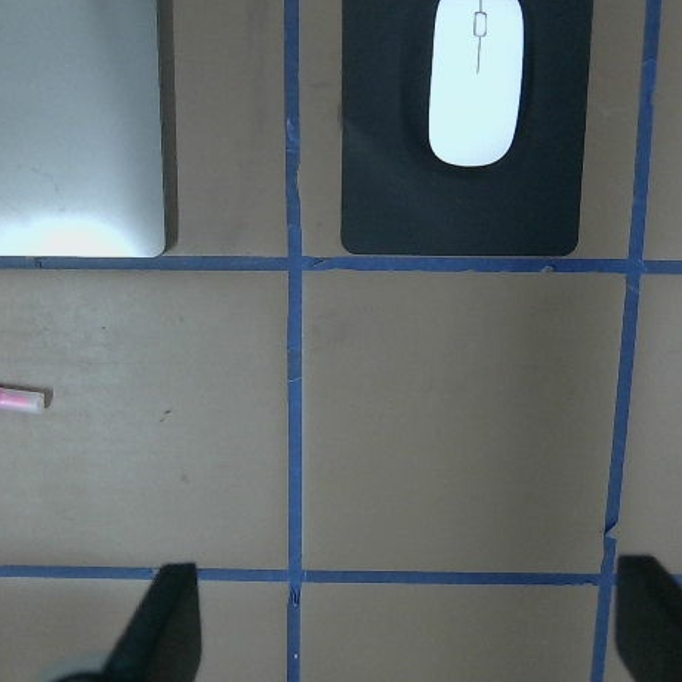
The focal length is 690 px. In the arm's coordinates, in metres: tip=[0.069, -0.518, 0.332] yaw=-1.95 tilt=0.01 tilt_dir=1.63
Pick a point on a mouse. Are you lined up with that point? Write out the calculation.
Mouse: at (477, 76)
Where the gripper would land: (376, 352)
Gap right in the picture ≈ 0.067 m
Gap up in the picture ≈ 0.183 m
Picture right, in the arm's axes = (cos(yaw), sin(yaw)) = (cos(-1.95), sin(-1.95)) = (-0.370, -0.929)
Picture up, in the arm's axes = (-sin(yaw), cos(yaw)) = (0.929, -0.370)
Move = gap right × picture right + gap up × picture up = 0.067 × (-0.370, -0.929) + 0.183 × (0.929, -0.370) = (0.145, -0.130) m
New position = tip + move = (0.069, -0.518) + (0.145, -0.130) = (0.214, -0.648) m
Length of the move = √(0.145² + (-0.130)²) = 0.195 m
Lined up (within 0.02 m)? 0.195 ≥ 0.02, so no
